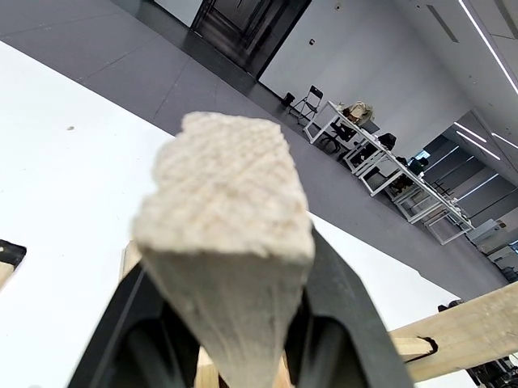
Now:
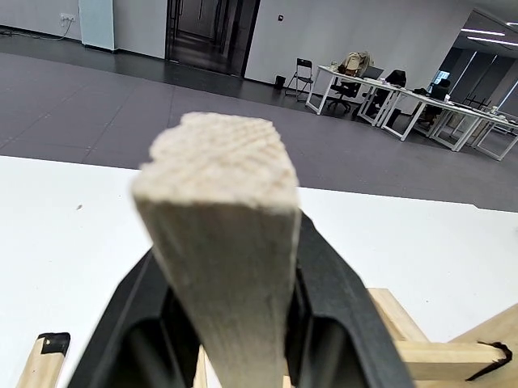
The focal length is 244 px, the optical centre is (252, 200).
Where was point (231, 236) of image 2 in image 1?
moved
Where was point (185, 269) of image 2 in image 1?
on the gripper
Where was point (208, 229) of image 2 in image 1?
moved
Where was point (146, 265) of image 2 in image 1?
on the gripper
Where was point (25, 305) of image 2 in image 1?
out of view
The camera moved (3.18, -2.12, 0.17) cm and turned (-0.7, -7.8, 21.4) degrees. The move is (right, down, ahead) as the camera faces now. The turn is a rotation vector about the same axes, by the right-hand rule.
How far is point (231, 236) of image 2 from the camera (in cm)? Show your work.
Same point in image 1: it moved, so can't triangulate
Depth ≈ 5.1 cm
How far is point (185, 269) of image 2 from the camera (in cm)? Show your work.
Same point in image 1: it moves with the camera, so can't triangulate
Depth ≈ 5.3 cm
